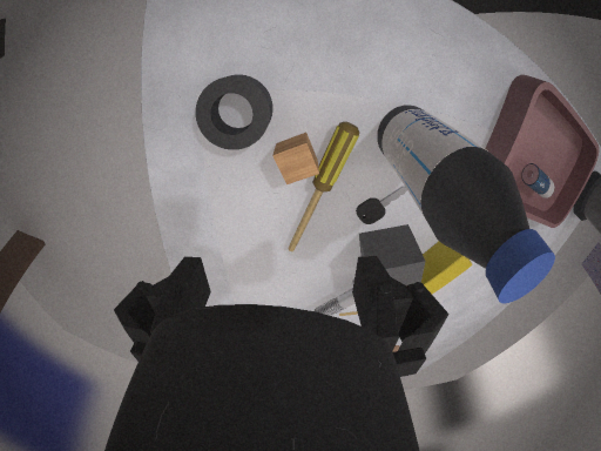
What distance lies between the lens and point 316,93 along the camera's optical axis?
0.534 feet

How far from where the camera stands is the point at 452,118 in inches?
6.53

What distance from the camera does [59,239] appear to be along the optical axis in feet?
4.070

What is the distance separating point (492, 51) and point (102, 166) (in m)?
1.395

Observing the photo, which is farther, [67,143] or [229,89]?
[67,143]

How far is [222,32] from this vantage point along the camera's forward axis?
0.130 meters

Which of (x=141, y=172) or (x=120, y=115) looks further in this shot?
(x=141, y=172)

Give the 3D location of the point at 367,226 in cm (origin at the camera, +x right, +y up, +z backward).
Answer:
(7.0, -0.1, -24.4)

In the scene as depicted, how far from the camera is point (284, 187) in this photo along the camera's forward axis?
216 mm

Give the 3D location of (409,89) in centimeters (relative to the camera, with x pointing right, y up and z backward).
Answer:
(8.6, 10.7, -15.6)

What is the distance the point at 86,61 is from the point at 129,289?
164.8cm

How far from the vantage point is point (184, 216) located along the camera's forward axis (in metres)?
0.239

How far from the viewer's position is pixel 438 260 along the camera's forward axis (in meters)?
0.244

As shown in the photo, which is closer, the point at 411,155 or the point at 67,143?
the point at 411,155

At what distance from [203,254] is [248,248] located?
6.0cm

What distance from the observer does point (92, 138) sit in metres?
0.794

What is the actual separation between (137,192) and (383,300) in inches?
49.35
